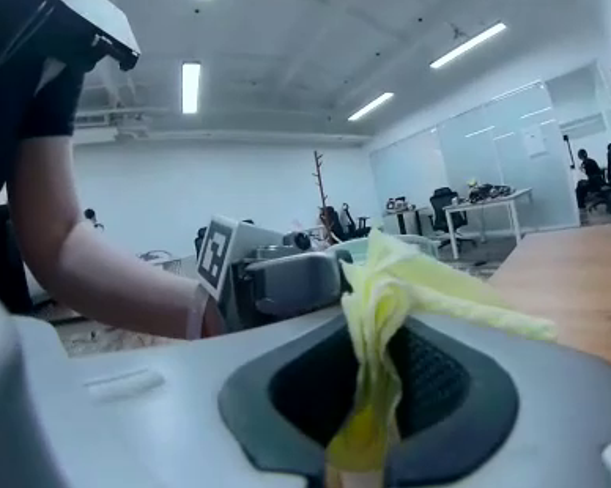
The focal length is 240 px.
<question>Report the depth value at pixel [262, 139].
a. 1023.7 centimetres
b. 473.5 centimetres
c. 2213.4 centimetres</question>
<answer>b.</answer>
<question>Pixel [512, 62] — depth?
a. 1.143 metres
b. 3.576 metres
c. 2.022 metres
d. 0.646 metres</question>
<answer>c.</answer>
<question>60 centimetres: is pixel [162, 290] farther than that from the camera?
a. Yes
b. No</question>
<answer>b.</answer>
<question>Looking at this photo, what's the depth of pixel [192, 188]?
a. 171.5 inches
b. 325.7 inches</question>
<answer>a.</answer>
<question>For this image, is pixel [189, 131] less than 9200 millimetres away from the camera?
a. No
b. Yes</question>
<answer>b.</answer>
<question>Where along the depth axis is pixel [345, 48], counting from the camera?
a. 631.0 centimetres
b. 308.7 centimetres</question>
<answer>b.</answer>
